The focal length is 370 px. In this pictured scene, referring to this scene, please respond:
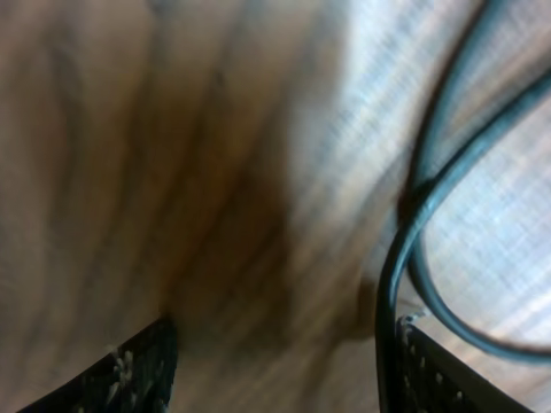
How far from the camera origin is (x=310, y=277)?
0.306 ft

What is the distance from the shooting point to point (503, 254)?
0.310ft

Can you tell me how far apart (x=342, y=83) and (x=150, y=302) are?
69mm

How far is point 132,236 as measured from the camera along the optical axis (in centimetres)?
8.6

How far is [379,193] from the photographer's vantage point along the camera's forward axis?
8.6 cm

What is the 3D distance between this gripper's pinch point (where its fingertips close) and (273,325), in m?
0.005

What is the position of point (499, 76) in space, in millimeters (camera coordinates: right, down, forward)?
(48, -28, 77)

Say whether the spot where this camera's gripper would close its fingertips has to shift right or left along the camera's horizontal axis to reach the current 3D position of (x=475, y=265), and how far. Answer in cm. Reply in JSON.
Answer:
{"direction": "right", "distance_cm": 5.0}

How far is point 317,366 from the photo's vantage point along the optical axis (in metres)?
0.10

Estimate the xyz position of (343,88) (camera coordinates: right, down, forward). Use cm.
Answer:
(1.4, -2.4, 7.6)

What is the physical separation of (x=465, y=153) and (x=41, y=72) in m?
0.09

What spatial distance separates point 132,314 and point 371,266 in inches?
2.41

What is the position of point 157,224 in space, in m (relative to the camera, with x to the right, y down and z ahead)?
(-0.027, 0.004, 0.085)

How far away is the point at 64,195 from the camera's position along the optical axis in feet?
0.27

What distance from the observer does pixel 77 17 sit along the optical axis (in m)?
0.07

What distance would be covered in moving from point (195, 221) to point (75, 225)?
0.03 m

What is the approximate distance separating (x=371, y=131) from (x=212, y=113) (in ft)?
0.11

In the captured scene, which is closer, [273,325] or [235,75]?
[235,75]

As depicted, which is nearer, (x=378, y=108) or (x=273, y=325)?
(x=378, y=108)

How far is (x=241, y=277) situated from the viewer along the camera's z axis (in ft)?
0.30

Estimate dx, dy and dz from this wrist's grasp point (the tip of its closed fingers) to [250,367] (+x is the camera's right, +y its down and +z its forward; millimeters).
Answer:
(-9, 11, 9)

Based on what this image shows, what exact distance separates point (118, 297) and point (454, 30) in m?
0.10

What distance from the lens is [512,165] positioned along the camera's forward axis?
0.09 m

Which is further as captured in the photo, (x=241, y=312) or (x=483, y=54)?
(x=241, y=312)

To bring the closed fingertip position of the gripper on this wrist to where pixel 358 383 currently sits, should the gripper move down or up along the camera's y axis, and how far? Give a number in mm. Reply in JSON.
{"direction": "down", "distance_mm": 19}
